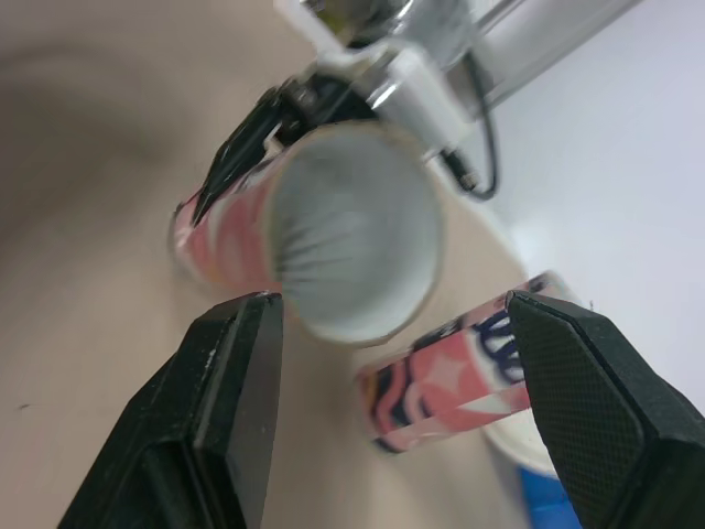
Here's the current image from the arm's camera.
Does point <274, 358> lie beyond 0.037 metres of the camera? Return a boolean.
True
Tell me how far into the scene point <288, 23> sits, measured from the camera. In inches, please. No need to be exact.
22 inches.
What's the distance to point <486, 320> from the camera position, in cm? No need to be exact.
25 centimetres.
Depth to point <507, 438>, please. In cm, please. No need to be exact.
40 centimetres.
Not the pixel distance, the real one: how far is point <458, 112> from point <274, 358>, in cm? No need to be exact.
13 centimetres.
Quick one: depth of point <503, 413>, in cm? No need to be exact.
25 centimetres.
